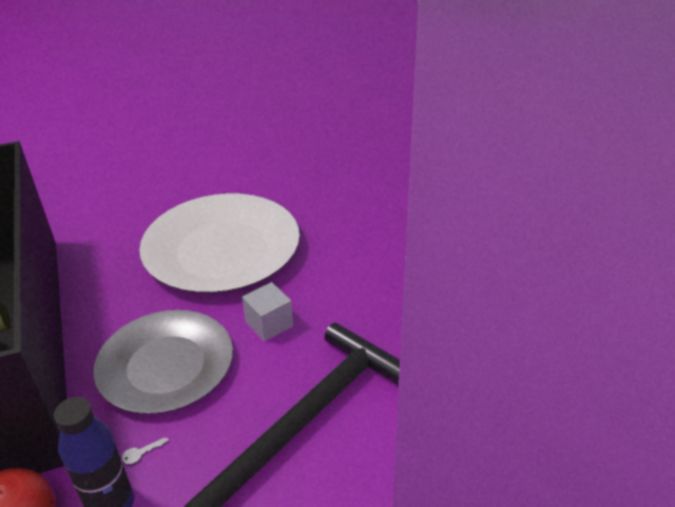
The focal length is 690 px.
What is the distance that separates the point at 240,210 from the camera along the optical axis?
3.404ft

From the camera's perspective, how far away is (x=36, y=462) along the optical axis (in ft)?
2.273

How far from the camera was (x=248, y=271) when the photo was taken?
935mm

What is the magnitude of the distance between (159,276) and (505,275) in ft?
2.054

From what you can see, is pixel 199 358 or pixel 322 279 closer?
pixel 199 358

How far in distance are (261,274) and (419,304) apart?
1.643ft

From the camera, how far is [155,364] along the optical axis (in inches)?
31.92

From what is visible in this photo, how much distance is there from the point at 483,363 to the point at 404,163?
2.505ft

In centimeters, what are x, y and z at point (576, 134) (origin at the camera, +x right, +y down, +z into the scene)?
(10.6, -5.3, 30.5)

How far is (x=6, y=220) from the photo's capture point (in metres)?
0.952

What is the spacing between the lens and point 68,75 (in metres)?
1.458

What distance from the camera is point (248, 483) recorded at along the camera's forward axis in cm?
69.0

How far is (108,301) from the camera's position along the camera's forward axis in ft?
2.968

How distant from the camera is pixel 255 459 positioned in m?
0.685

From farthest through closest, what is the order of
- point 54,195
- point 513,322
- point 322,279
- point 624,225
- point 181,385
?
point 54,195 > point 322,279 > point 181,385 > point 513,322 > point 624,225

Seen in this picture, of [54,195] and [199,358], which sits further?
[54,195]

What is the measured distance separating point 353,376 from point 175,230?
38.5 centimetres

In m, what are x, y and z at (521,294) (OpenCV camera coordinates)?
(0.100, 0.022, 0.374)

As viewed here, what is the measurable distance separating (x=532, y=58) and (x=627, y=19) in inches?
1.74

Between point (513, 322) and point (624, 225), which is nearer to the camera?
point (624, 225)

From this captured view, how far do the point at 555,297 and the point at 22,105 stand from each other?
127.8 cm

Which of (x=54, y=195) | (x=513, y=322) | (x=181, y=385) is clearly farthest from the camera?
(x=54, y=195)

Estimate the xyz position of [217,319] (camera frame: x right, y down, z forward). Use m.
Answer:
(-0.153, 0.084, 0.874)
